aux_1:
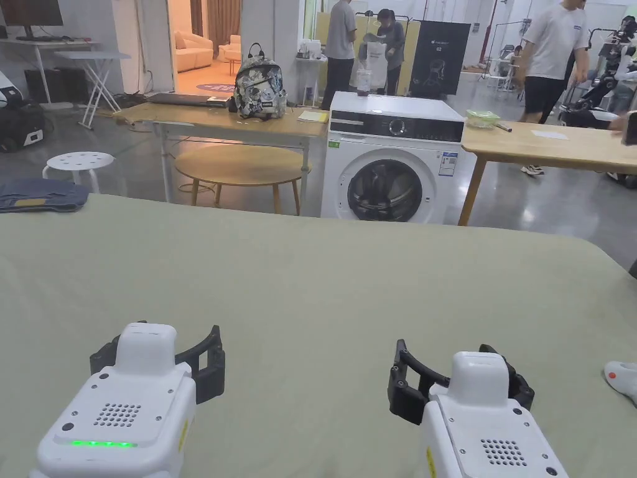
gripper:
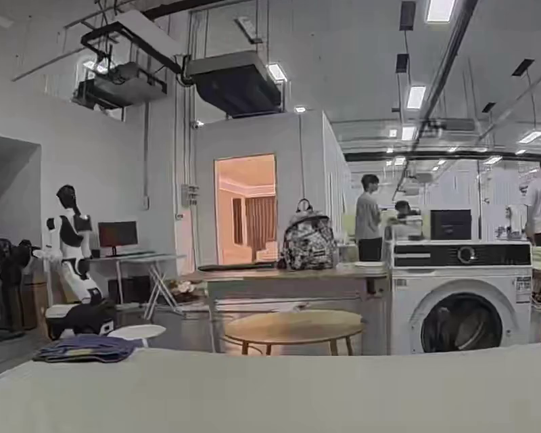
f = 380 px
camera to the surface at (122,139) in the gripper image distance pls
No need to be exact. Close to 6.3 metres.
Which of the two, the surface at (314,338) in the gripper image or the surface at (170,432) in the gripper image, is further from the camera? The surface at (314,338) in the gripper image, it's more distant.
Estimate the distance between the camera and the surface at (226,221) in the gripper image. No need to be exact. Close to 7.1 metres.
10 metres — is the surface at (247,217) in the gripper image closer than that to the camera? yes
